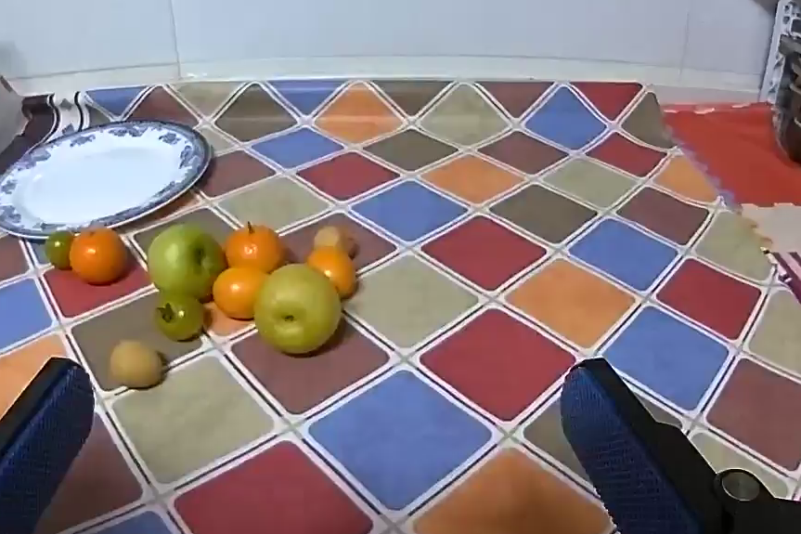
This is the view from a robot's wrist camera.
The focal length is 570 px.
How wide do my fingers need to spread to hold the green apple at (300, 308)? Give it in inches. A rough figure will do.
around 2 in
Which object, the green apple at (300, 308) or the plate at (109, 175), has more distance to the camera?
the plate
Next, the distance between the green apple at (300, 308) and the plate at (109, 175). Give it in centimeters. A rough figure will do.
around 30 cm
